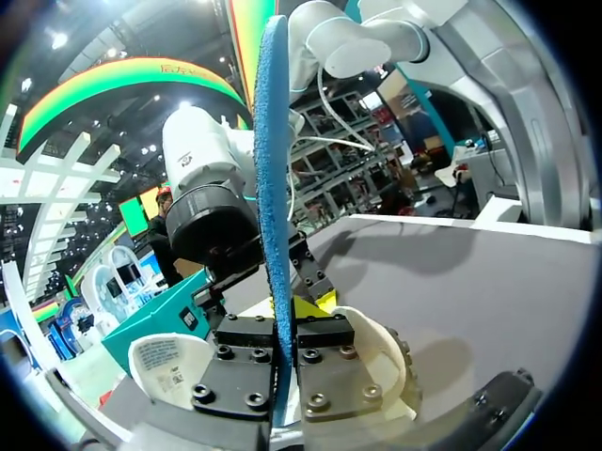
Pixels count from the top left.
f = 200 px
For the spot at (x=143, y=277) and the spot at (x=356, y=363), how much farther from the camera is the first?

426 centimetres.

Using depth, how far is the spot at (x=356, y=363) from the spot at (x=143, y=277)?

623 centimetres.

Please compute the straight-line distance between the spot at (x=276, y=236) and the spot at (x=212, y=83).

551 centimetres.

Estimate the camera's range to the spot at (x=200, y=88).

377 centimetres.

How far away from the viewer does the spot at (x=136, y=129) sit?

381 centimetres.

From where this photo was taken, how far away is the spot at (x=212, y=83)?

375 centimetres.

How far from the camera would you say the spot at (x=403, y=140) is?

432 centimetres.

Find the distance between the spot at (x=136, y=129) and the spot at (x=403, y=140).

733 centimetres.

